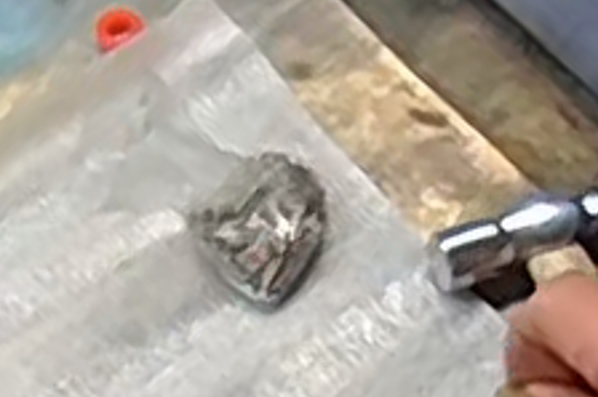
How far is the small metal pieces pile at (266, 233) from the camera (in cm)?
50.6
